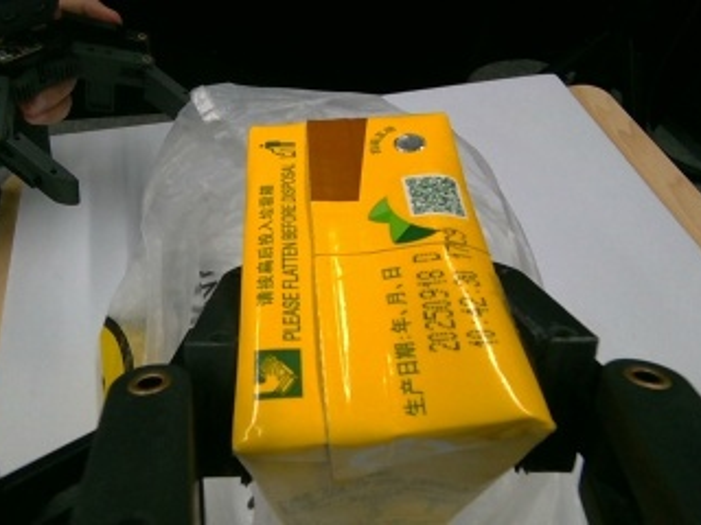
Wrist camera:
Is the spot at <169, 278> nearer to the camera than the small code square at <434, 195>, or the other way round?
the small code square at <434, 195>
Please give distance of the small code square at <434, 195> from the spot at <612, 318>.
30 cm
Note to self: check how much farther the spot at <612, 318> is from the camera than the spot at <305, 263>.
26 cm
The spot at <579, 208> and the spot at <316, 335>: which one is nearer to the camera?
the spot at <316, 335>
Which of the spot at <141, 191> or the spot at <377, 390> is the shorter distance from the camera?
the spot at <377, 390>
